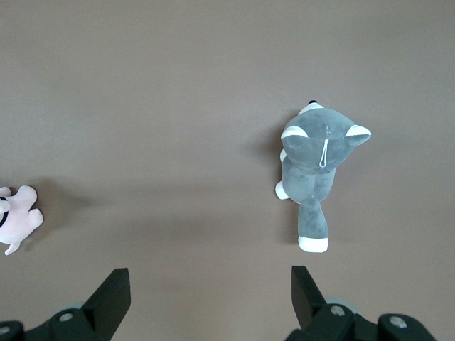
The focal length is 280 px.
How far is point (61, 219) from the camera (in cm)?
61.3
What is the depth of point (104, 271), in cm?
62.1
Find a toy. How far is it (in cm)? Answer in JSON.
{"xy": [19, 220], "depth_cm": 55.7}
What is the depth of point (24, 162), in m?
0.605
